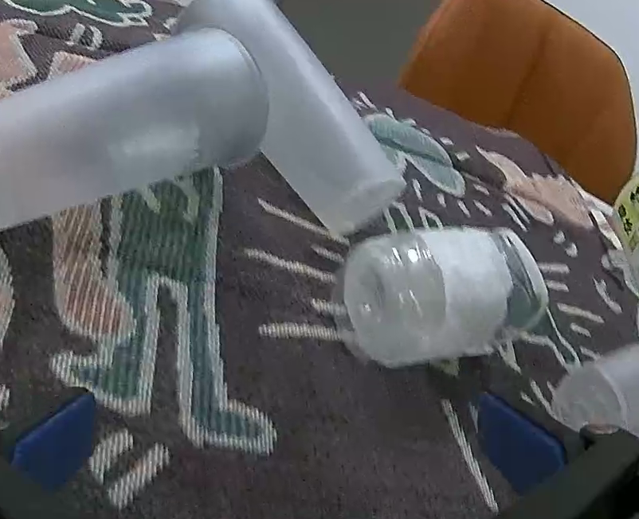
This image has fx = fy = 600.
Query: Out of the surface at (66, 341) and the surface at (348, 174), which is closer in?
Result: the surface at (66, 341)
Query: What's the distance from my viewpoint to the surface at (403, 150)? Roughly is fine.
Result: around 480 millimeters
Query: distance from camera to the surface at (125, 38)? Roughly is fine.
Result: around 406 millimeters
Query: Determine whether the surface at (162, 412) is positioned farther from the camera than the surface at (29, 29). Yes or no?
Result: no
